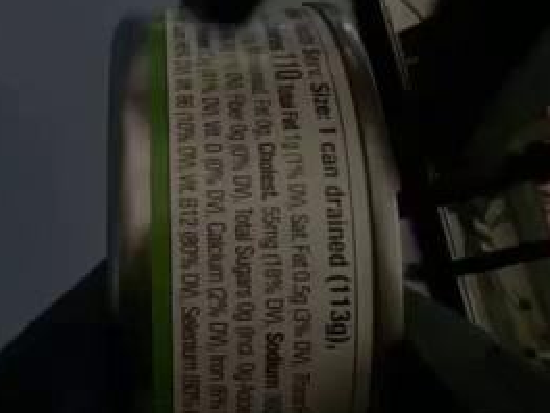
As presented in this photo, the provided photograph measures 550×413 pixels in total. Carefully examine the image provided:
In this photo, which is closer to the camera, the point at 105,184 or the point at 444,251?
the point at 105,184

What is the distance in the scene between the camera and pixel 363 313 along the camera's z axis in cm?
8.2

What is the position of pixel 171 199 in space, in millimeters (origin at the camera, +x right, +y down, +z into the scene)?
(-12, -1, 79)

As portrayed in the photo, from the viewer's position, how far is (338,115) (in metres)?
0.087

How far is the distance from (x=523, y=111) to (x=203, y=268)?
40 mm

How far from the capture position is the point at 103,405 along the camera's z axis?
0.238ft

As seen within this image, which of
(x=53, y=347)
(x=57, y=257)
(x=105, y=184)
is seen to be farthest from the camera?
(x=105, y=184)

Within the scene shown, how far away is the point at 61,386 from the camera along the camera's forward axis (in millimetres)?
63

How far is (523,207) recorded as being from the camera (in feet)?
9.487

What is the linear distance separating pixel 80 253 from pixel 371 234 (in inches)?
5.69

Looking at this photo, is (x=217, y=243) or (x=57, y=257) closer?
(x=217, y=243)

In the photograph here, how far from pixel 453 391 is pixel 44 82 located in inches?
7.26

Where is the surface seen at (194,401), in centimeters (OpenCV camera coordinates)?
(-1.0, 2.3, 8.1)

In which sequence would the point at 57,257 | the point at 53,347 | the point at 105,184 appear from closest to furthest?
the point at 53,347 → the point at 57,257 → the point at 105,184

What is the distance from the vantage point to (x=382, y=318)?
0.081m

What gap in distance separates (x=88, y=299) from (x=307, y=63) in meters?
0.042

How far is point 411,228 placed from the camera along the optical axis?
0.482 m

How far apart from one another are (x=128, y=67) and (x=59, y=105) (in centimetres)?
14.5

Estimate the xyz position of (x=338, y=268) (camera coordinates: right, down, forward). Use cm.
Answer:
(0.7, 0.7, 8.1)

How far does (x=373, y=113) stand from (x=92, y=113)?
0.165 meters

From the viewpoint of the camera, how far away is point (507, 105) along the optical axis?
7.9 centimetres

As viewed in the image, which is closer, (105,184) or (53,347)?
(53,347)

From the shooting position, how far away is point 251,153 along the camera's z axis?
3.26 inches
